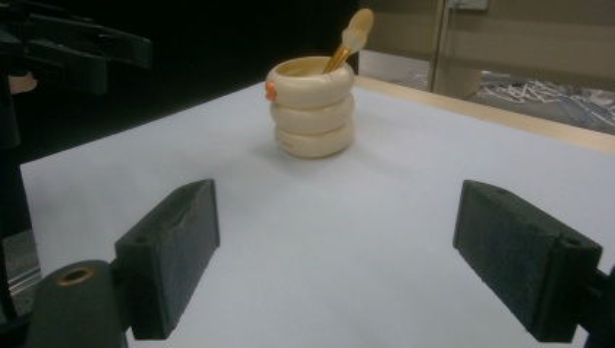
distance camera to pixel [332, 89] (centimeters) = 33
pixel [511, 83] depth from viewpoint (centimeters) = 218
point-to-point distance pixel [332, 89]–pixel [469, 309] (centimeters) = 23
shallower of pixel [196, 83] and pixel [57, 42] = pixel [57, 42]
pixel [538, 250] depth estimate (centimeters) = 7
